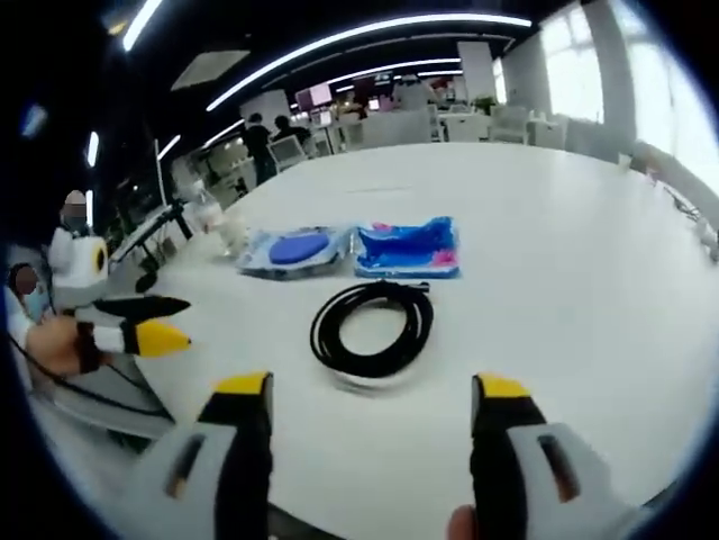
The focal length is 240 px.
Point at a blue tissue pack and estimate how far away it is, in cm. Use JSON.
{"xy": [396, 252], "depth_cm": 30.4}
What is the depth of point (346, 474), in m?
0.125
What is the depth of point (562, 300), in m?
0.191
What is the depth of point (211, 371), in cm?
21.7
